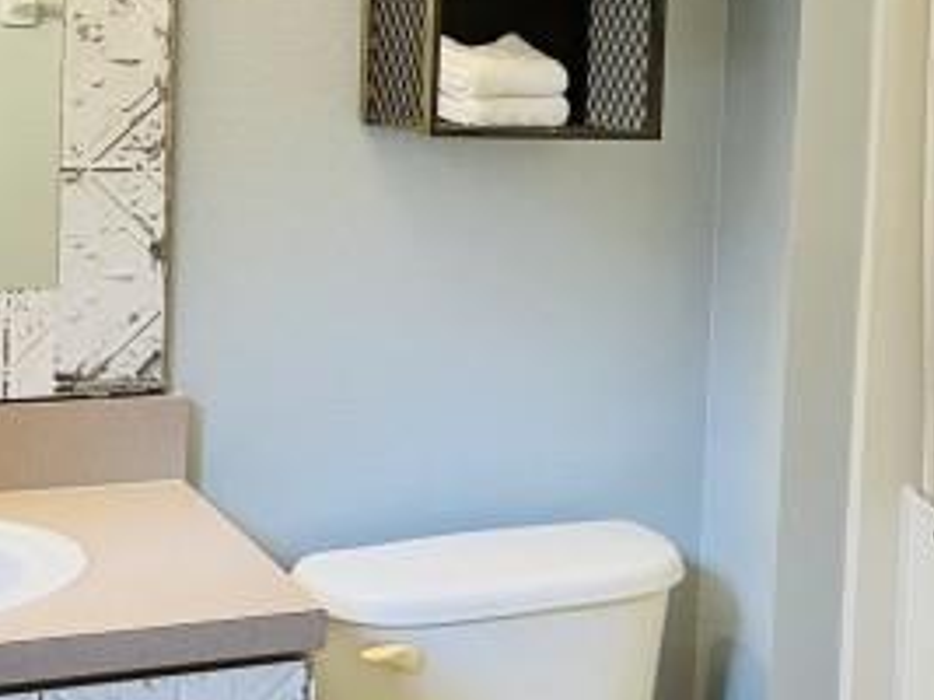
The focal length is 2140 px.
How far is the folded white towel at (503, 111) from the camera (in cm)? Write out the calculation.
Endpoints: (437, 112), (570, 115)
Physical span ≈ 15.7 cm
Span in the image = √((570 − 437)² + (115 − 112)²) = 133 px
Distance = focal length × physical span / span in the image = 2140 × 15.7 / 133 = 252.6 cm
